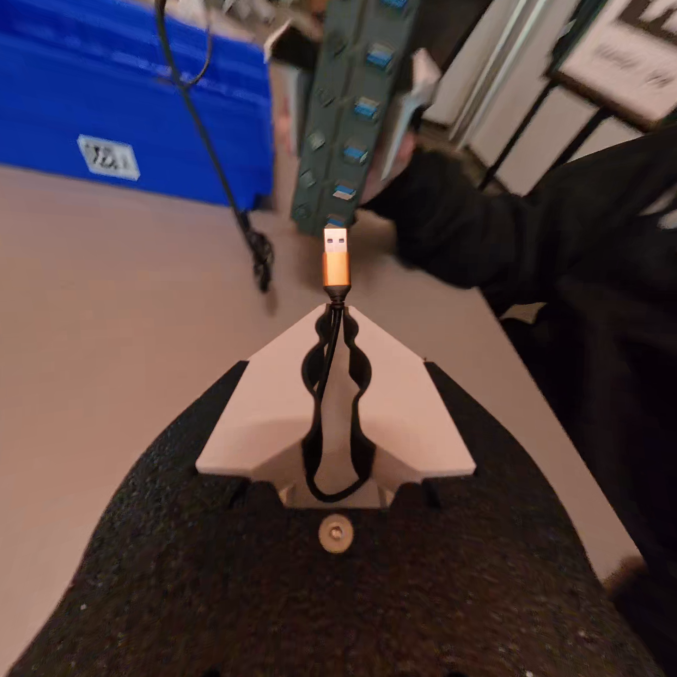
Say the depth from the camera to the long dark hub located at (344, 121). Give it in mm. Around 171 millimetres.
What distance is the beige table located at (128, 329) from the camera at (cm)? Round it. Around 21 centimetres.
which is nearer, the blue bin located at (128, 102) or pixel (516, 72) That's the blue bin located at (128, 102).
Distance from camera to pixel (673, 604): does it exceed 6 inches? Yes
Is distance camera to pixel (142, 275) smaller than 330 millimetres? Yes
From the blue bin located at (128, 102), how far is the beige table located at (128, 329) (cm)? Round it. 19 centimetres or so.
